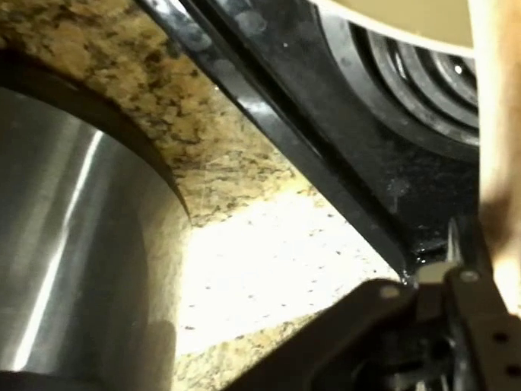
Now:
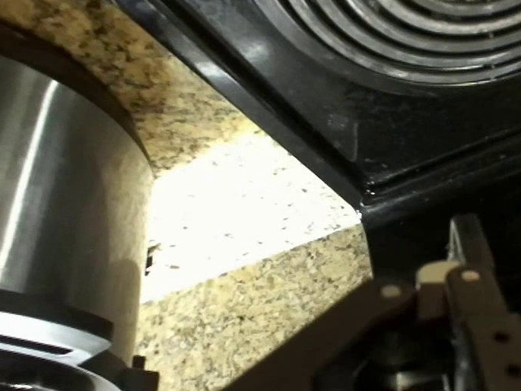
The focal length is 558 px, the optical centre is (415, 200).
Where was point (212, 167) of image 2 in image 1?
[247, 226]
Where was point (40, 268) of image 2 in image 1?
[82, 344]
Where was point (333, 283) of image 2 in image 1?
hidden
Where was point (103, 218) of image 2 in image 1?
[145, 285]
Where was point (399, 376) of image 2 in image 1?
on the gripper
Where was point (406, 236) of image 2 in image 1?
hidden
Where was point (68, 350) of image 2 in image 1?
out of view
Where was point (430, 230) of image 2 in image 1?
hidden
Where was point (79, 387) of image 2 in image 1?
out of view
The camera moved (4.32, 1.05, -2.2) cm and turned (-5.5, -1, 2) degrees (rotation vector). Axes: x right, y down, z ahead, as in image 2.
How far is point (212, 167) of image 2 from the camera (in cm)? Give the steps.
In image 1: (247, 226)
Lens distortion: small
Without the rotation = (247, 226) rotated by (5.5, 1, -2) degrees = (258, 178)
Disparity in x = 258 − 212 = 46 px
Pixels from centre = 258 − 415 = -157 px
Depth = (focal length × move right − pixels from centre × move ahead) / disparity = (558 × 4.32 − (-157) × (-2.2)) / 46 = (2410.56 − 345.4) / 46 = 2065.16 / 46 = 44.9 cm
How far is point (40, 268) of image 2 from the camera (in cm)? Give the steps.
In image 1: (82, 344)
Lens distortion: small
Without the rotation = (82, 344) rotated by (5.5, 1, -2) degrees = (106, 298)
Disparity in x = 106 − 40 = 66 px
Pixels from centre = 106 − 415 = -309 px
Depth = (focal length × move right − pixels from centre × move ahead) / disparity = (558 × 4.32 − (-309) × (-2.2)) / 66 = (2410.56 − 679.8) / 66 = 1730.76 / 66 = 26.2 cm
